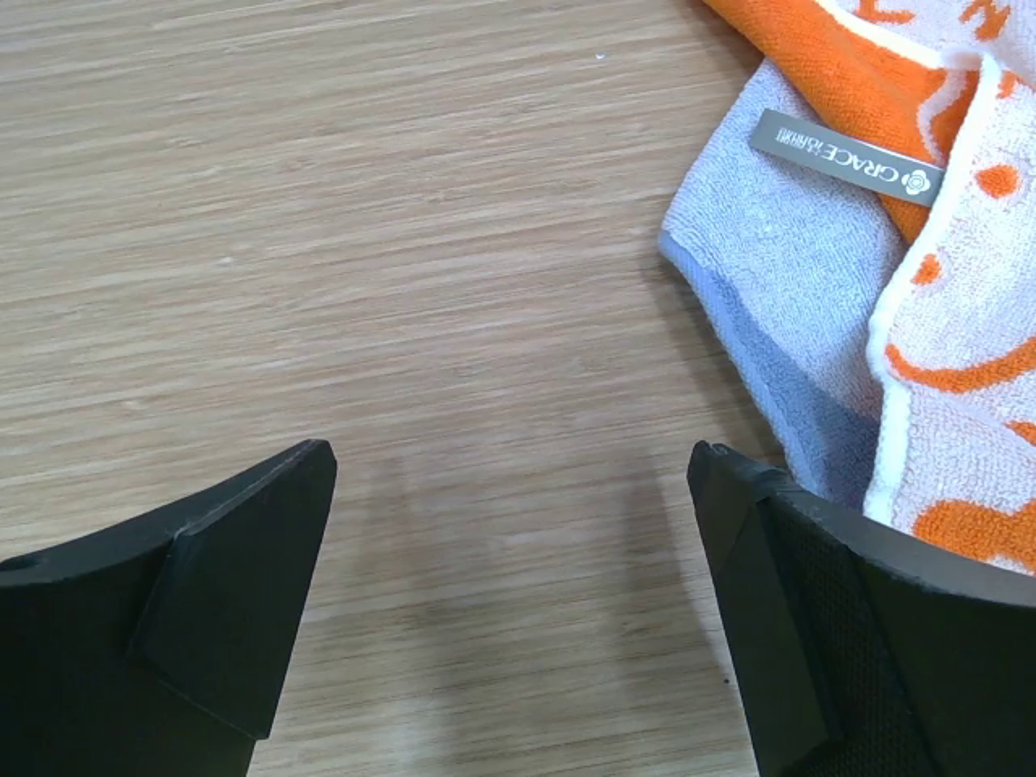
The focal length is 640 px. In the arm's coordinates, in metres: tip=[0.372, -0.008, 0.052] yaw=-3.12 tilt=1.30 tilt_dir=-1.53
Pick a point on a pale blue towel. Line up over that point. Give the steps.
Pale blue towel: at (789, 251)
Where the gripper would land: (518, 504)
Offset right in the image ≈ 0.086 m
Offset up in the image ≈ 0.075 m
Image right, in the arm's axes = (cos(yaw), sin(yaw)) = (cos(-3.12), sin(-3.12)) = (-1.000, -0.022)
Image up, in the arm's axes = (-sin(yaw), cos(yaw)) = (0.022, -1.000)
Move = offset right × image right + offset up × image up = 0.086 × (-1.000, -0.022) + 0.075 × (0.022, -1.000) = (-0.084, -0.077) m
Goal = tip + move = (0.372, -0.008) + (-0.084, -0.077) = (0.288, -0.085) m
Length of the move = √((-0.084)² + (-0.077)²) = 0.114 m
Lined up before the move (within 0.02 m)? 0.114 ≥ 0.02, so no
